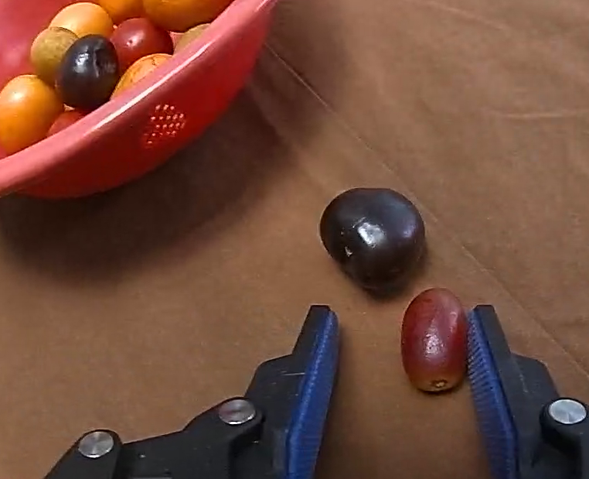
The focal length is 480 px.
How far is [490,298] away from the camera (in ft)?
0.413

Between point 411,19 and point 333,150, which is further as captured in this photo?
point 411,19

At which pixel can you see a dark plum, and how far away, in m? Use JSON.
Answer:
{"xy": [372, 236], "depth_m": 0.122}

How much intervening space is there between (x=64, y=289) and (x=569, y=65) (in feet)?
0.703

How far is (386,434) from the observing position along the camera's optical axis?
0.384 feet

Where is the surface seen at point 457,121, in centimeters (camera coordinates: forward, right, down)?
(15.7, 5.7, -4.1)

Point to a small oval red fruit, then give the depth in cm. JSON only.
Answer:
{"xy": [433, 349], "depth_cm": 11.4}

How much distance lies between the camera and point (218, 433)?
0.257ft

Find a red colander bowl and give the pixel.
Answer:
(69, 176)

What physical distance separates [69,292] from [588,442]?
0.542ft

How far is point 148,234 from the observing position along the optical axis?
16.6 centimetres

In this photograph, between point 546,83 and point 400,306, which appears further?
point 546,83

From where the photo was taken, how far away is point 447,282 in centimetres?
13.2

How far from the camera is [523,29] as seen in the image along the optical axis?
173 millimetres

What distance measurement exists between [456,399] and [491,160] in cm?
7.9

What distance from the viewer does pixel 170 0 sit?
0.172 m

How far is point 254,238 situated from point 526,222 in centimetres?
8.6

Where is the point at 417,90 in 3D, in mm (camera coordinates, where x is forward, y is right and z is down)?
(169, 45, -56)

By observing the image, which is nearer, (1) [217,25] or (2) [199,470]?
(2) [199,470]

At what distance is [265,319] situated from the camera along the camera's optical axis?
5.54 inches
